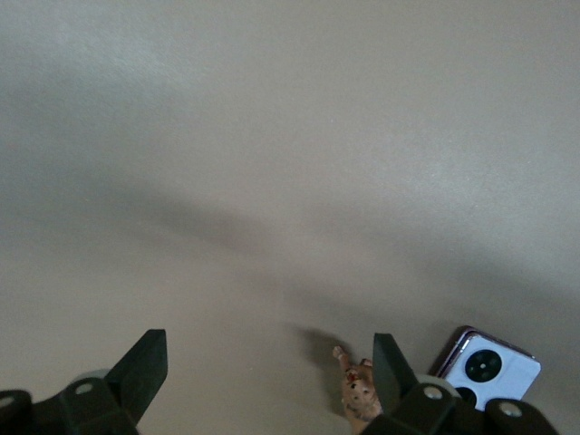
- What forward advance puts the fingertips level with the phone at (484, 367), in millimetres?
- 125 millimetres.
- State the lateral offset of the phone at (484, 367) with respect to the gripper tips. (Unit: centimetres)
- It's 17.2 centimetres to the right.
